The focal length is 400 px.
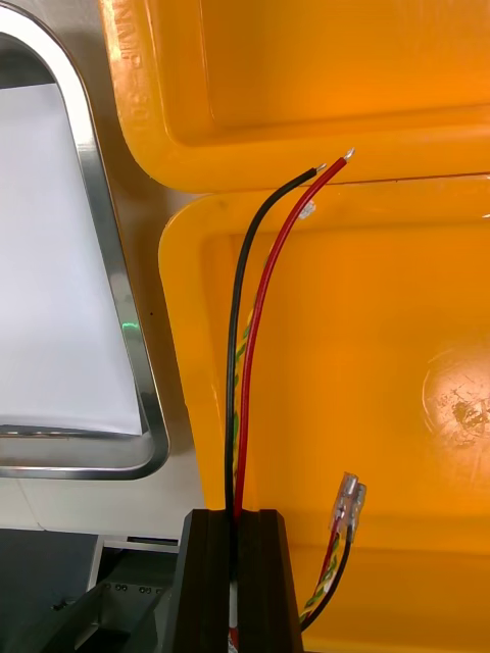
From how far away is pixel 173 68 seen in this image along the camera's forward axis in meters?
0.14

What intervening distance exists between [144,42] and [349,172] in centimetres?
7.7

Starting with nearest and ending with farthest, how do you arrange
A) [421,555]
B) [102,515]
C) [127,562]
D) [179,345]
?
[179,345]
[421,555]
[102,515]
[127,562]

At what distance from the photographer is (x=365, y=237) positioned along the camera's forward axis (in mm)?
207

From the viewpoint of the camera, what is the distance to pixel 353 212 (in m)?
0.14

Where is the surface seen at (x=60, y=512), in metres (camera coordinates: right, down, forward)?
(-0.152, 0.162, 0.346)

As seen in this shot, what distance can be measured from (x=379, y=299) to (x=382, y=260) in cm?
2.2

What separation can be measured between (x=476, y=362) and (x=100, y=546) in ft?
2.04

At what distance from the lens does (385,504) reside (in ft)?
0.95

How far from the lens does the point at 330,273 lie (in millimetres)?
218

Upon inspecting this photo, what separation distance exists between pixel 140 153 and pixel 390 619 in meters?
0.33

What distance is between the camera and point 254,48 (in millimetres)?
176

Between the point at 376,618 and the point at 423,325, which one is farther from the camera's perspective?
the point at 376,618

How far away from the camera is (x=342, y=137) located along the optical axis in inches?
5.10

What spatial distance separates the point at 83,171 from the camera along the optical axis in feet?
0.59

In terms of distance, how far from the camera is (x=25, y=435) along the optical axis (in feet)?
0.96

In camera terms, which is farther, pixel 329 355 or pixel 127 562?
pixel 127 562

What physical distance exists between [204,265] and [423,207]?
81mm

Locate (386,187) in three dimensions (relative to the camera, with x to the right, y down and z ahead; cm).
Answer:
(5.1, -4.7, 13.5)

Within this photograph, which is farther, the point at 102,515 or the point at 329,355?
the point at 102,515

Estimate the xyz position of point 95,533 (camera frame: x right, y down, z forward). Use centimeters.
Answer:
(-12.5, 18.3, 35.4)

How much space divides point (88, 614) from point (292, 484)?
1.375ft

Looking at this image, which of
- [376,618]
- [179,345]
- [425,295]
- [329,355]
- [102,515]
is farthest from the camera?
[102,515]
